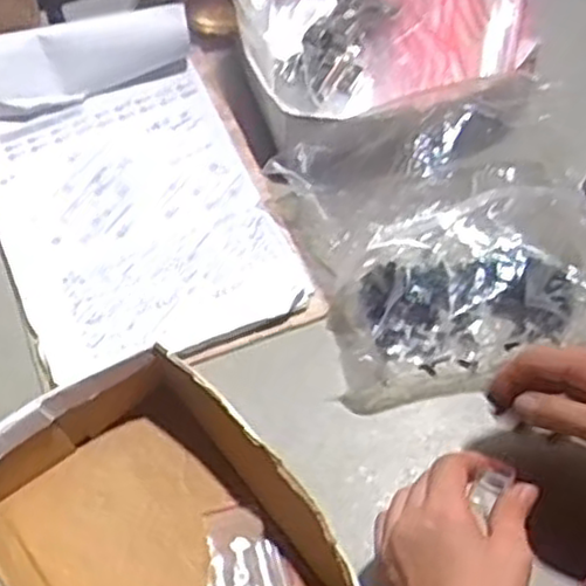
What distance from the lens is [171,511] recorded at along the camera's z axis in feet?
1.938

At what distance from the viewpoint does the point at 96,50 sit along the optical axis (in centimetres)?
77.1

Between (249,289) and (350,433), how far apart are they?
0.142m

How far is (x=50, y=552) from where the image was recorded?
22.25 inches

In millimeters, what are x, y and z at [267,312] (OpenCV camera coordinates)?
(-20, 16, 668)

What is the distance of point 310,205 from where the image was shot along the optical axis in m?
0.695

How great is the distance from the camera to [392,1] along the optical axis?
78.3 centimetres

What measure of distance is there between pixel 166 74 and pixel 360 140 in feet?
0.721

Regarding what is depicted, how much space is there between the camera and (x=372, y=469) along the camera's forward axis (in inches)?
24.40

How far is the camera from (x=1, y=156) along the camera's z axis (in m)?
0.754

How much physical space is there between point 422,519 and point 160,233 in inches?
13.78

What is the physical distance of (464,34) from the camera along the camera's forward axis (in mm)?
751

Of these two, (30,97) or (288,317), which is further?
(30,97)

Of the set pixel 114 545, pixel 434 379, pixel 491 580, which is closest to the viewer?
pixel 491 580

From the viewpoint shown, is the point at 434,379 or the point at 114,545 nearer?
the point at 114,545

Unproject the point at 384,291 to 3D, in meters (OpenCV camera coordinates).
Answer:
(0.066, -0.001, 0.619)

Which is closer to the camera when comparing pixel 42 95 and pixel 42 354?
pixel 42 354

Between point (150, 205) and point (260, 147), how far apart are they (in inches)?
4.65

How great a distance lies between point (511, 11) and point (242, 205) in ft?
0.899

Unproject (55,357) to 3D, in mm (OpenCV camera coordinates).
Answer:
(-181, 49, 643)

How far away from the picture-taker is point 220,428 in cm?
57.4

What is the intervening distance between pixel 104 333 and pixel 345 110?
29.7cm

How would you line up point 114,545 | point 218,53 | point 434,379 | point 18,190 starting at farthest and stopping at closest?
point 218,53
point 18,190
point 434,379
point 114,545
